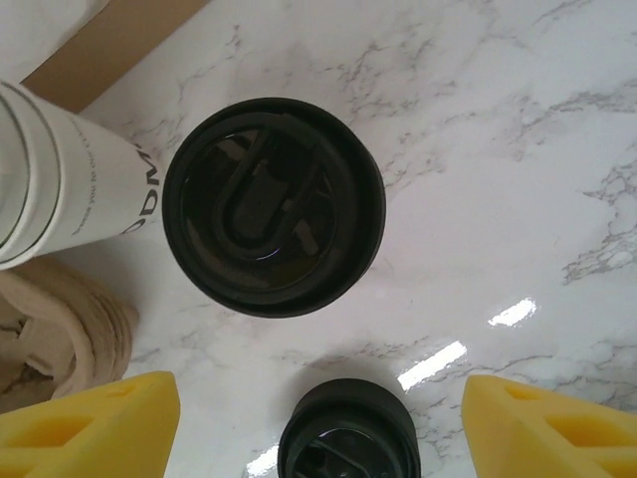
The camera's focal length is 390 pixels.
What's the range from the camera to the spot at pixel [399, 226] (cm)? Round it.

Looks like 26 centimetres.

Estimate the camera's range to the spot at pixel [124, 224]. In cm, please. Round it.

24 centimetres from the camera.

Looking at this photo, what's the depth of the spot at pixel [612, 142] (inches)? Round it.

It's 9 inches away.

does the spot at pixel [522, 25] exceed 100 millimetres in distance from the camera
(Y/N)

Y

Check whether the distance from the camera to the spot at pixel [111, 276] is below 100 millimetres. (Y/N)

N

